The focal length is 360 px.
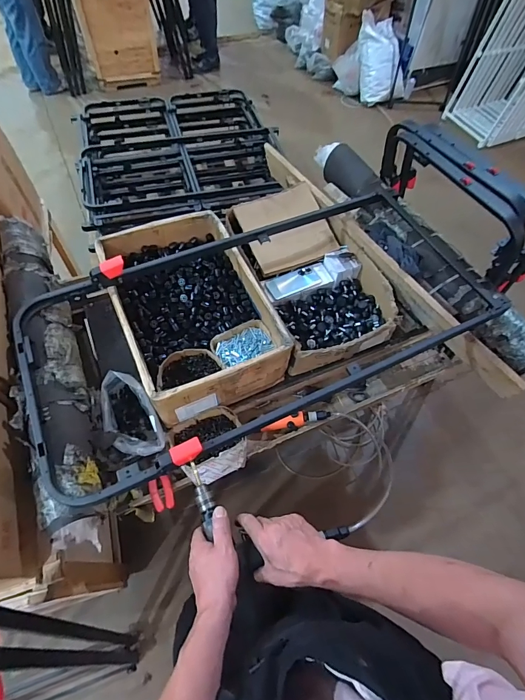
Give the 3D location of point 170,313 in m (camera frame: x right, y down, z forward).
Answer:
(-0.260, -0.102, 1.023)

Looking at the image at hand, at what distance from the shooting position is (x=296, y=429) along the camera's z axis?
37.34 inches

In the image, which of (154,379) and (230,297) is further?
(230,297)

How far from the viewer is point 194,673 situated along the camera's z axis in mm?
437

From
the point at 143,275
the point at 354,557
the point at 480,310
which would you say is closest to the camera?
the point at 354,557

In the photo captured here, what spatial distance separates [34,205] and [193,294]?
0.707 m

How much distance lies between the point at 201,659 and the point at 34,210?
136.4 cm

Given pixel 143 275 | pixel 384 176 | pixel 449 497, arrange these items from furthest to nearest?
pixel 449 497
pixel 384 176
pixel 143 275

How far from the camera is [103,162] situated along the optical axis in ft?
6.498

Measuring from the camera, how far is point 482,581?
420 mm

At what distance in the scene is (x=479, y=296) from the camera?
3.128ft

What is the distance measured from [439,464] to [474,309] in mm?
882

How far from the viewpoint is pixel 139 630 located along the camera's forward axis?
124.2cm

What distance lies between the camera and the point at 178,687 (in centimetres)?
42.4

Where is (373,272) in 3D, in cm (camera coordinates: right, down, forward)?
(32.1, -22.5, 104.5)

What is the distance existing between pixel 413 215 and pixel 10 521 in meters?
1.270

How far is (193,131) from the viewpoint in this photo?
8.133 ft

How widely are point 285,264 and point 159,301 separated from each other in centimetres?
38.6

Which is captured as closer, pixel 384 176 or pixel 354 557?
pixel 354 557

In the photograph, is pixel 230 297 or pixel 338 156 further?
pixel 338 156

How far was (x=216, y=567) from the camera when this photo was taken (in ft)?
1.764

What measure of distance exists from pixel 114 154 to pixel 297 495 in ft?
6.640

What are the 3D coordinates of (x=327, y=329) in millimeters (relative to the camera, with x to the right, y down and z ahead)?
(188, -59, 1044)
